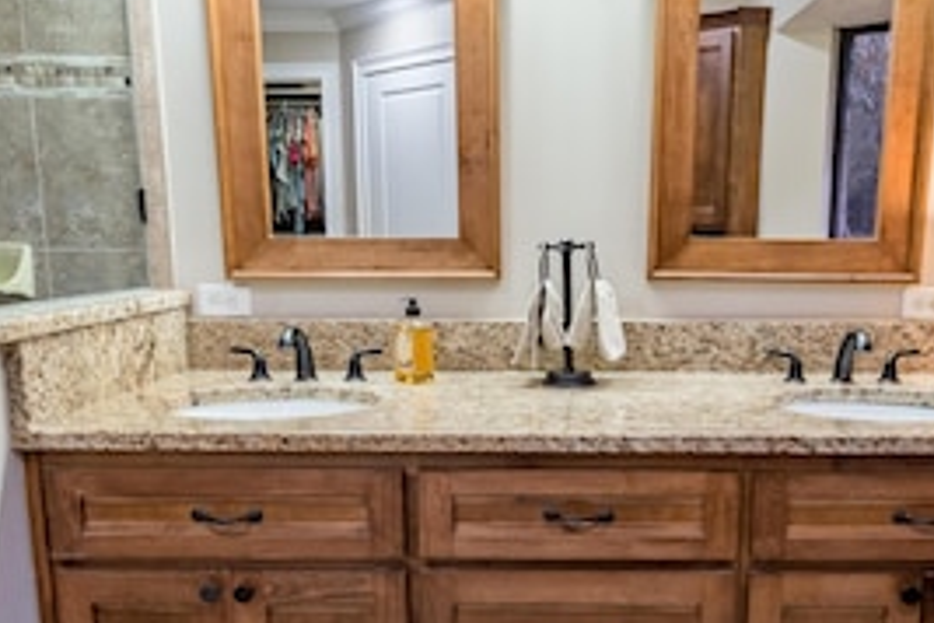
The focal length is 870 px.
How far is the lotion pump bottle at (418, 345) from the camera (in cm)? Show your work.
Edges: (415, 298), (414, 383)
Physical size ≈ 19.4 cm
Size in the image = √((415 − 414)² + (383 − 298)²) = 85 px
Depth = focal length × physical size ÷ size in the image = 870 × 19.4 ÷ 85 = 198.6 cm
